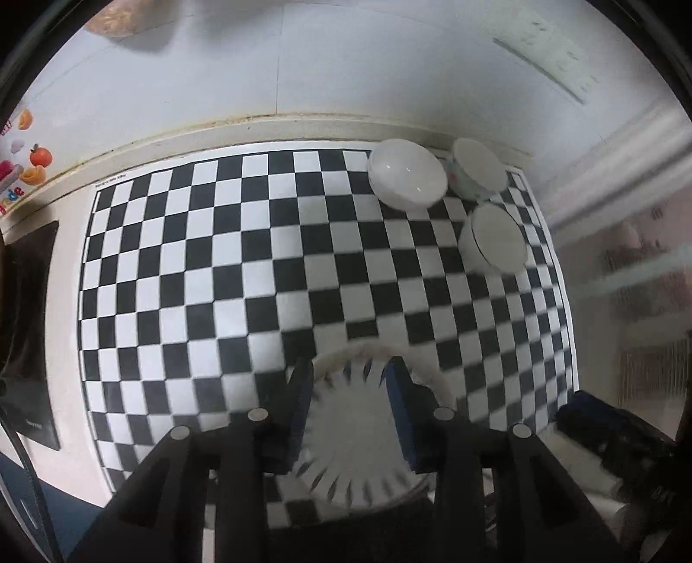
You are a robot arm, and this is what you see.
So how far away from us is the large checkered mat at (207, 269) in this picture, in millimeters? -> 337 mm
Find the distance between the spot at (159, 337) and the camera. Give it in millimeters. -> 301 mm
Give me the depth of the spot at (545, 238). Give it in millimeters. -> 516 mm
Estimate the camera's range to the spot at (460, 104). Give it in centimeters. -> 38.0 cm
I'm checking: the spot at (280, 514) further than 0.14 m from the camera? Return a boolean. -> True
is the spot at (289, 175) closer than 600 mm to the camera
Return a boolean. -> True
